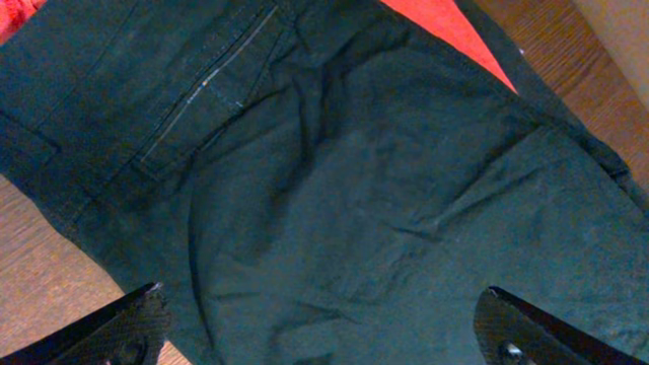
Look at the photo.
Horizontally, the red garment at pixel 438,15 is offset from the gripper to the right.
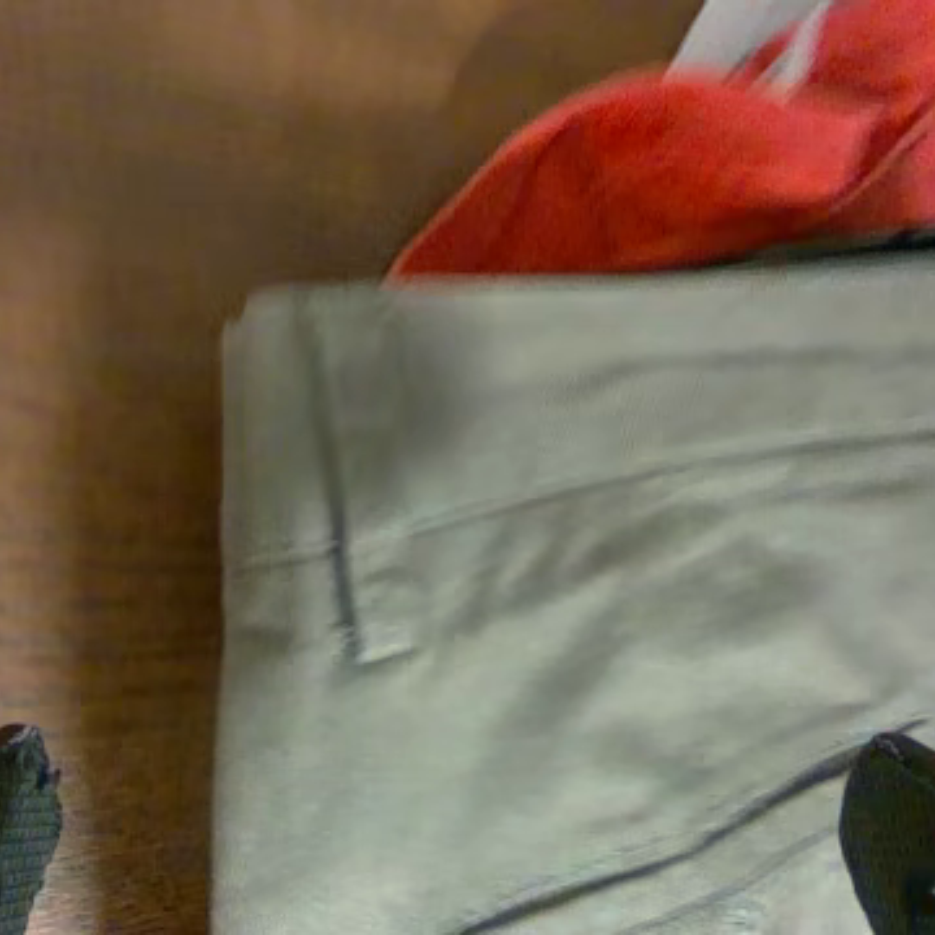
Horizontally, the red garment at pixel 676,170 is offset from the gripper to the right.
